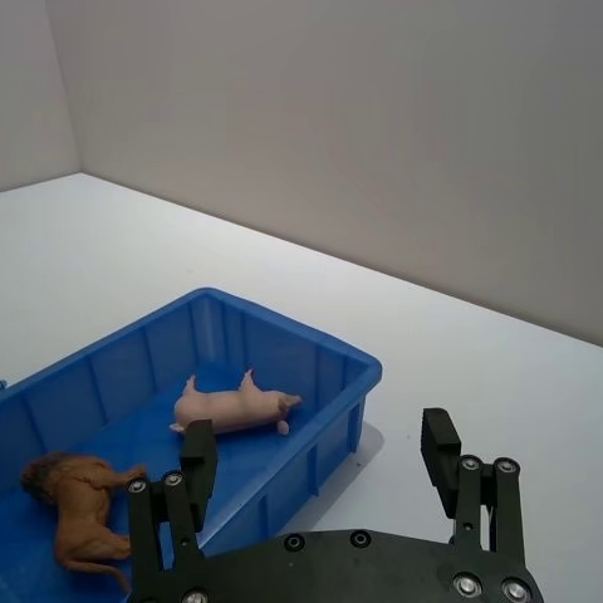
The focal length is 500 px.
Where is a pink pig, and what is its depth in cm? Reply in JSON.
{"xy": [249, 407], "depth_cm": 36.2}
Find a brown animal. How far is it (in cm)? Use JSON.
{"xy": [73, 483], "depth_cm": 29.6}
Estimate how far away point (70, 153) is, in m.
0.880
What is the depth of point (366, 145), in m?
0.542
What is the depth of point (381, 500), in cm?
32.8
